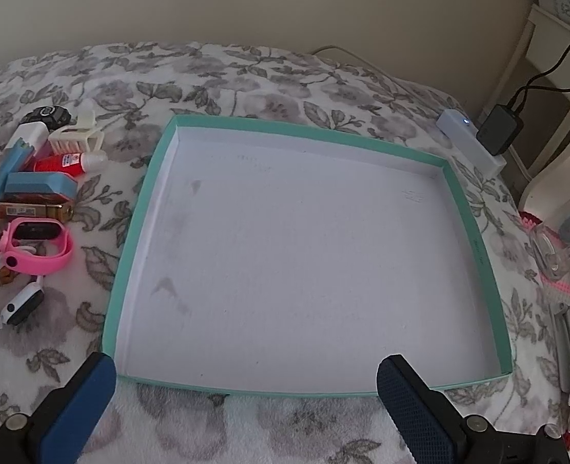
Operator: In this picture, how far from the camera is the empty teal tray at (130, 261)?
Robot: Around 18.9 cm
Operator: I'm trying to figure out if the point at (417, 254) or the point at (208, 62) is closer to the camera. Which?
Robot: The point at (417, 254)
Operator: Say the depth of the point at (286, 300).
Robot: Around 21.7 cm
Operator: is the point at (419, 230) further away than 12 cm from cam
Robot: Yes
